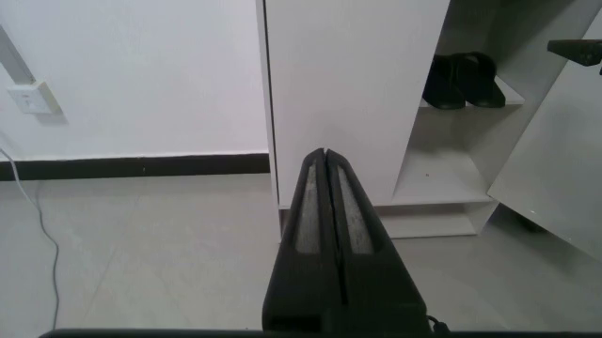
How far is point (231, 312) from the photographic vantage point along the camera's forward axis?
68.3cm

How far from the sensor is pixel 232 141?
35.66 inches

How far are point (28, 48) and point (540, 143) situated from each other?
112.7 cm

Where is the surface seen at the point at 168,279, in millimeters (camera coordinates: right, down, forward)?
(-310, 257, 735)

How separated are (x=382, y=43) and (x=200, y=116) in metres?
0.555

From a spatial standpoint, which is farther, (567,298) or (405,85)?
(567,298)

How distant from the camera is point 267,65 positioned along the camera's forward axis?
463 millimetres

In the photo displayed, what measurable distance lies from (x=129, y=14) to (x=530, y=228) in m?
1.175

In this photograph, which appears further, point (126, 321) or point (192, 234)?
point (192, 234)

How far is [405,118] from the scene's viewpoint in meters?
0.552

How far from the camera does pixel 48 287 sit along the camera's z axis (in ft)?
2.343

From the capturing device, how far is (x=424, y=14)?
435 mm

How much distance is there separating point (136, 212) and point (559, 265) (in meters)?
1.154

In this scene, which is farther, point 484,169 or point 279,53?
point 484,169

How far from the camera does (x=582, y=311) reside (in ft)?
2.295

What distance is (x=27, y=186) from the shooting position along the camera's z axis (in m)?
0.924

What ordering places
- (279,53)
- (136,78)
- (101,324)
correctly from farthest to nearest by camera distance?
(136,78) > (101,324) > (279,53)

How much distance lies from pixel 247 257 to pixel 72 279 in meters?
0.419

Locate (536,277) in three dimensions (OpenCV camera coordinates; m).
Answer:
(0.609, 0.266, 0.759)

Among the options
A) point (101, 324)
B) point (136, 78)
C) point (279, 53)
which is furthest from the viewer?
point (136, 78)

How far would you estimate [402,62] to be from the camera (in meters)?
0.481

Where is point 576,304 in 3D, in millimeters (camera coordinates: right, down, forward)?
(666, 314, 711)
